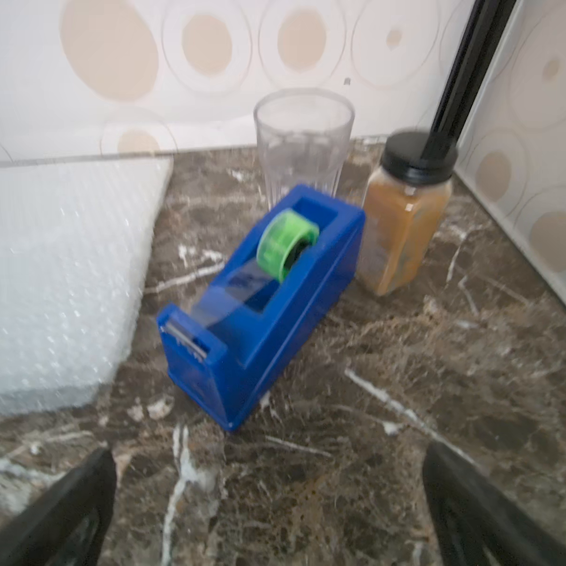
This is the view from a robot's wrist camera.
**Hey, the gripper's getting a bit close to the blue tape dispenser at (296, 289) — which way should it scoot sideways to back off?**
left

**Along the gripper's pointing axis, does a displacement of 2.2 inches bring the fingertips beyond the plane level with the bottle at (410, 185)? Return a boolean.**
false

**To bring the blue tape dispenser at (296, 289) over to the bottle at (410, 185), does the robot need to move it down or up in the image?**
up

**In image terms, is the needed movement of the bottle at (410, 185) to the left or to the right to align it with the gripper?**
left

